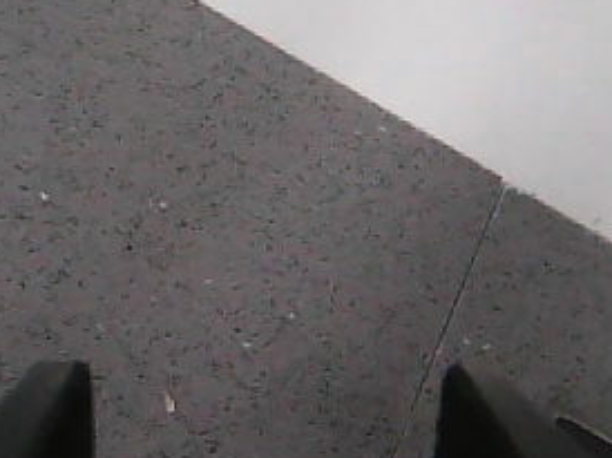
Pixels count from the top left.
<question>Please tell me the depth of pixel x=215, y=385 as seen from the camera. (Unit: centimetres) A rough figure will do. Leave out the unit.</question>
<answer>46</answer>
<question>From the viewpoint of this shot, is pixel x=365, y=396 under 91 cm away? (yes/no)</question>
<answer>yes</answer>
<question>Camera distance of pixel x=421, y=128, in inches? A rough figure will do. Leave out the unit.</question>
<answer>22</answer>
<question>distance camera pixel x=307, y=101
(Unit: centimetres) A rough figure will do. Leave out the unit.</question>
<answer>55</answer>
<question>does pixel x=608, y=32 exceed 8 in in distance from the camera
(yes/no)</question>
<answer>yes</answer>
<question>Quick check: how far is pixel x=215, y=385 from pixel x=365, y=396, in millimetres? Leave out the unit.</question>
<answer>66</answer>
